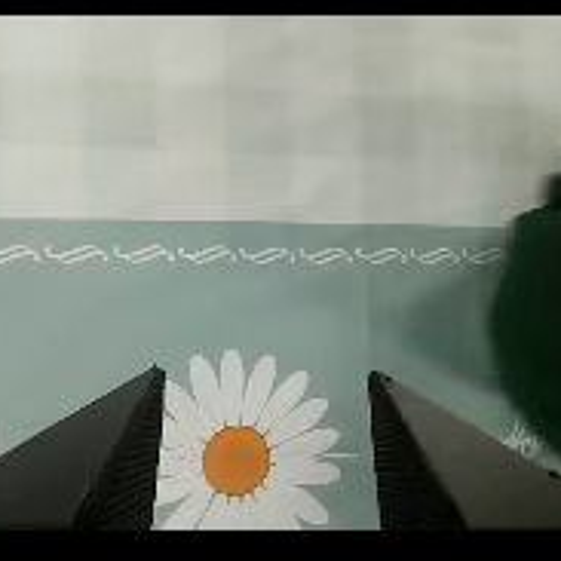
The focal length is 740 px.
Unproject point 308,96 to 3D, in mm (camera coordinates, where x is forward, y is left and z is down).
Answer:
(427, -16, -107)

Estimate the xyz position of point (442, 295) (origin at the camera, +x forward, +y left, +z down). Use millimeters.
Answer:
(441, -97, 9)

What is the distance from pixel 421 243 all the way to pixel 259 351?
11.9 centimetres

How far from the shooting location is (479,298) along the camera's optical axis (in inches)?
17.64

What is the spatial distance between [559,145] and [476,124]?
0.060 metres

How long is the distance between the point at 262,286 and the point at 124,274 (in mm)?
76

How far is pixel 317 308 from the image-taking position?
41.8 cm

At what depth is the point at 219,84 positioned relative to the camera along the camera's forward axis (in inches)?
16.26

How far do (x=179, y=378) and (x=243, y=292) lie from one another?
58mm

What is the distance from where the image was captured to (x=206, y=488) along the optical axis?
39.2cm

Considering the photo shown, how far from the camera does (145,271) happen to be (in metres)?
0.393

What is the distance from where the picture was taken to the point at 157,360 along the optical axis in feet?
1.281

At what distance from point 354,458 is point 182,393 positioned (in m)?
0.105

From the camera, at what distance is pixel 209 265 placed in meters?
0.403

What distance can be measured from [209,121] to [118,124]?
50 mm

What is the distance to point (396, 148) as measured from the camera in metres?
0.441

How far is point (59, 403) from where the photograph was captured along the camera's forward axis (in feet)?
1.233

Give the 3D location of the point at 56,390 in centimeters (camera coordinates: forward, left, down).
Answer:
(37.6, 11.4, 5.6)
